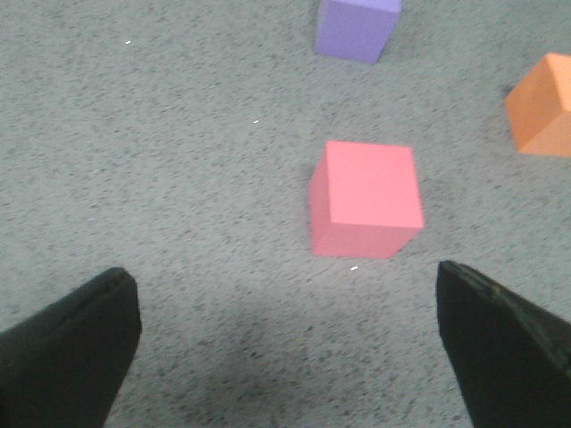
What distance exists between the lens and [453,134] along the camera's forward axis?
1.296 feet

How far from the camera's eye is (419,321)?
309 millimetres

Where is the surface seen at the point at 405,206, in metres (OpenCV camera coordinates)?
(0.076, 0.008, 0.279)

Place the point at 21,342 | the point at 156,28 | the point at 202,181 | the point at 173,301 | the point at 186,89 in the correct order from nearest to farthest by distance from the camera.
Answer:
the point at 21,342
the point at 173,301
the point at 202,181
the point at 186,89
the point at 156,28

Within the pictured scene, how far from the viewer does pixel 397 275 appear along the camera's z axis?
0.322m

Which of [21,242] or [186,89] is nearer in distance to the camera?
[21,242]

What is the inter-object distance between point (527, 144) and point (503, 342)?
0.360 meters

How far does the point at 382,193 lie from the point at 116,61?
0.251 m

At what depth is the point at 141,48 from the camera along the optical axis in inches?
15.10

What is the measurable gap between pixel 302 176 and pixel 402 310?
0.124 m

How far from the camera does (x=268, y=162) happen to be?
1.148ft

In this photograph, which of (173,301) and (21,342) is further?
(173,301)

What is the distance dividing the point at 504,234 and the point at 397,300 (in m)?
0.113

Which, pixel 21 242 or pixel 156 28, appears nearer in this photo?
pixel 21 242

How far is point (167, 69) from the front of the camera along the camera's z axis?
37.7cm

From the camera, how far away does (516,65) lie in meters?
0.452

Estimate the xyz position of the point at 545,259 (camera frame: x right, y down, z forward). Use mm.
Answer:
(205, 51, 349)

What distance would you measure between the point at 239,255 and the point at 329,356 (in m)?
0.091

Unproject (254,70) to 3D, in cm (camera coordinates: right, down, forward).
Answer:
(-2.8, -11.0, 39.2)

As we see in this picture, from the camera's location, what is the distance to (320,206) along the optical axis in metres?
0.297

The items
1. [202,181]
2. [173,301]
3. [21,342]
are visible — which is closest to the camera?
[21,342]

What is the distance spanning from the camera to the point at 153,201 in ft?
1.045

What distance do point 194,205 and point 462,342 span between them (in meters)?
0.253
